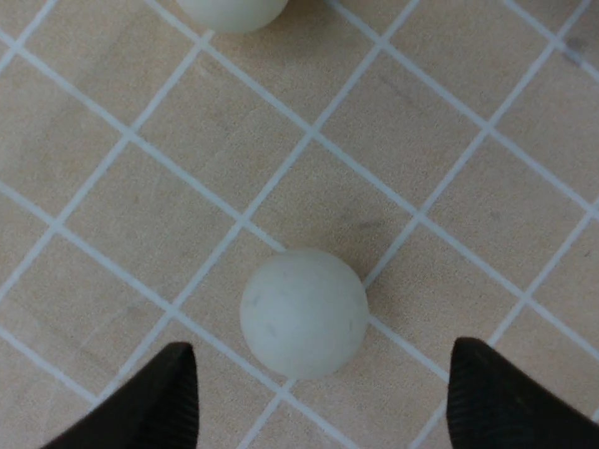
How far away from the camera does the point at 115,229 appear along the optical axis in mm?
193

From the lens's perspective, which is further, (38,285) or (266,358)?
(38,285)

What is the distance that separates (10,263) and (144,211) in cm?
4.7

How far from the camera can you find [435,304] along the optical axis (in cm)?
19.9

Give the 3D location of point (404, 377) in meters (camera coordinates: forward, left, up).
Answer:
(0.198, -0.037, -0.054)

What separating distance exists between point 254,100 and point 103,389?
111 millimetres

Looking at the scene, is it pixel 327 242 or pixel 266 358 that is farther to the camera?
pixel 327 242

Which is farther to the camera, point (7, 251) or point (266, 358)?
point (7, 251)

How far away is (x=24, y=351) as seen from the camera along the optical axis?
191 millimetres

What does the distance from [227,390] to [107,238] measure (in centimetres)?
6.6

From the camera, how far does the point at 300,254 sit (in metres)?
0.177

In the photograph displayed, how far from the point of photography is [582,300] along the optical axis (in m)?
0.202

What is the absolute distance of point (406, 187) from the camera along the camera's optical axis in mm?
198

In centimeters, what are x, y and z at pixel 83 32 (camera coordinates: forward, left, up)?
(19.2, 7.2, 6.4)

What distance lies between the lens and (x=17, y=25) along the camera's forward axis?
19.1 centimetres

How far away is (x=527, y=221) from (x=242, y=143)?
104 mm

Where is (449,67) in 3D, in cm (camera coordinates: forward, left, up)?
(19.9, -5.3, 5.5)

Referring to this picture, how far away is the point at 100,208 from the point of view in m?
0.192

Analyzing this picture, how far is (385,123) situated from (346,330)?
0.247 ft

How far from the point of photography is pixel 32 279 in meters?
0.191

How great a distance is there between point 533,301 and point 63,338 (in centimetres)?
16.4
